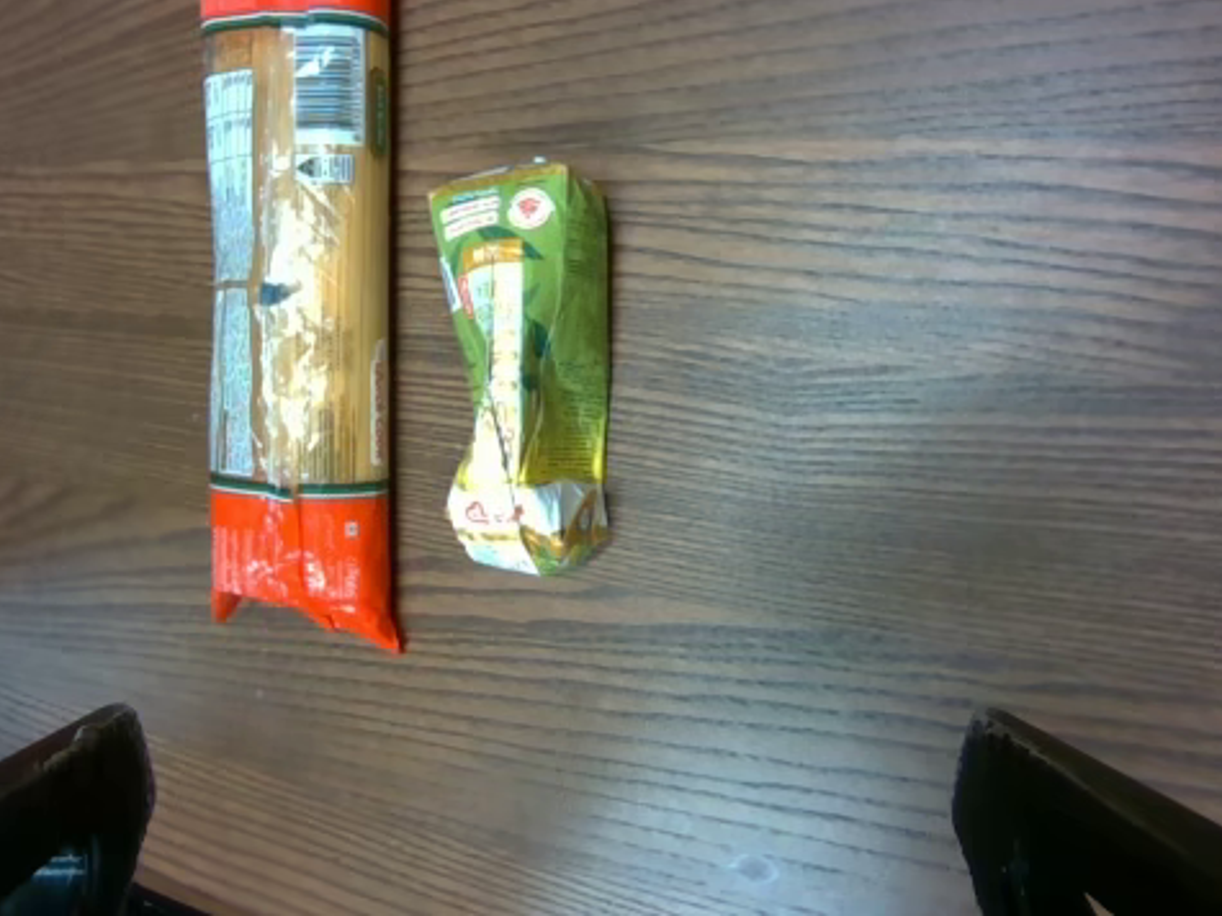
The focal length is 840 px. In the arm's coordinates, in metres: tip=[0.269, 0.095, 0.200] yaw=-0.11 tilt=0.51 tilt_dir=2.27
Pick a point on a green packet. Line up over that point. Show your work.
Green packet: at (518, 217)
Going straight down, the gripper lands at: (780, 505)
Gap right in the image: about -0.082 m
Gap up in the image: about 0.096 m
Image right, in the arm's axes = (cos(yaw), sin(yaw)) = (cos(-0.11), sin(-0.11)) = (0.994, -0.110)
Image up, in the arm's axes = (-sin(yaw), cos(yaw)) = (0.110, 0.994)
Move = gap right * image right + gap up * image up = -0.082 * (0.994, -0.110) + 0.096 * (0.110, 0.994) = (-0.071, 0.104) m
Target = tip + move = (0.269, 0.095) + (-0.071, 0.104) = (0.198, 0.199) m
Distance to move = sqrt((-0.071)^2 + 0.104^2) = 0.126 m
Lined up already (within 0.02 m)? 0.126 >= 0.02, so no
